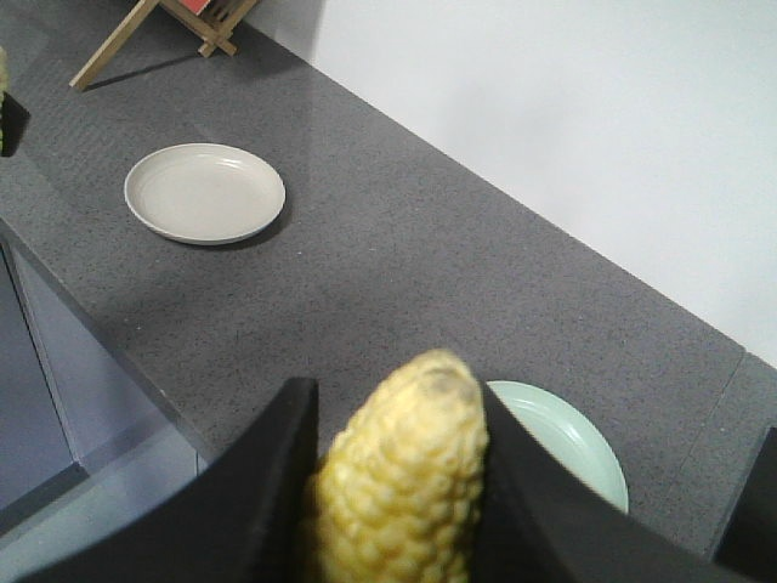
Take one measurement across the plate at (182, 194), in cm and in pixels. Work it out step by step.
True size ≈ 19.2 cm
Edges: (125, 194), (284, 194)
Apparent size = 284 - 125 = 159 px
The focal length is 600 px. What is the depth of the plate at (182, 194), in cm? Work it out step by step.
Depth = focal length * true size / apparent size = 600 * 19.2 / 159 = 72.5 cm
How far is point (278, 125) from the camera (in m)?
0.945
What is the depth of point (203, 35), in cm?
101.0
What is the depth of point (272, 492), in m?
0.077
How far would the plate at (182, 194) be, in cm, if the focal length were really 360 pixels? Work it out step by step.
Depth = focal length * true size / apparent size = 360 * 19.2 / 159 = 43.5 cm
